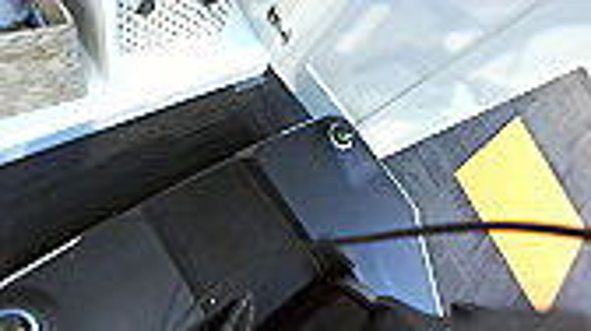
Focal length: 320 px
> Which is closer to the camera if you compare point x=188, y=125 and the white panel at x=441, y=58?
The white panel at x=441, y=58, it seems.
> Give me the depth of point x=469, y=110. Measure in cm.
I'd estimate 56.3 centimeters.
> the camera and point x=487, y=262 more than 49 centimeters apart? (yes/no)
Yes.
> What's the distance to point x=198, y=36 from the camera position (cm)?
It's roughly 75.5 centimeters from the lens.
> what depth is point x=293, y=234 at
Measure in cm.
Depth: 53.1 centimeters.
